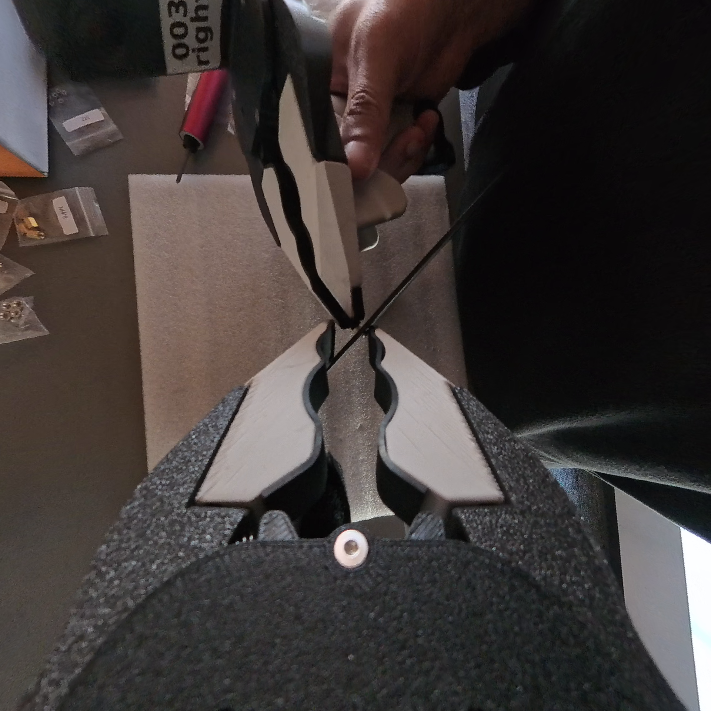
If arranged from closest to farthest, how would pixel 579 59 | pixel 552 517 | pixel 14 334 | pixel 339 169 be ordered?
pixel 552 517 → pixel 339 169 → pixel 579 59 → pixel 14 334

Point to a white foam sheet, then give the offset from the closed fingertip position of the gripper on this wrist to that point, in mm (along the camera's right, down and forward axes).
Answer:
(215, 269), offset (-120, -60, 104)

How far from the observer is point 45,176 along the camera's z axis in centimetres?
23.8

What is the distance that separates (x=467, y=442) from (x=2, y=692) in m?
0.393

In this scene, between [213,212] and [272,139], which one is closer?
[272,139]

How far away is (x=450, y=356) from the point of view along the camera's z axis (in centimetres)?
28.3

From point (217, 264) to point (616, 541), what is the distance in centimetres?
211.6

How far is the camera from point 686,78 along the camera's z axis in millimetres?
116

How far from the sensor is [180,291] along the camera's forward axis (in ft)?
0.825

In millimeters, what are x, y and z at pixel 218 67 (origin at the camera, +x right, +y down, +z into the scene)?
(-75, -158, 164)

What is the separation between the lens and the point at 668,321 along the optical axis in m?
0.129

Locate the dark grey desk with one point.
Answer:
[77,384]

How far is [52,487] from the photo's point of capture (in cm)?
23.1

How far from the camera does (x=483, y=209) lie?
0.237m

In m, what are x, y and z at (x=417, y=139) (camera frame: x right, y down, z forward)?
(0.035, -0.122, 0.168)

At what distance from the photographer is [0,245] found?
0.234 metres

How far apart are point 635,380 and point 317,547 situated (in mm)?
170

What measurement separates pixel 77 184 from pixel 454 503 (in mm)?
354
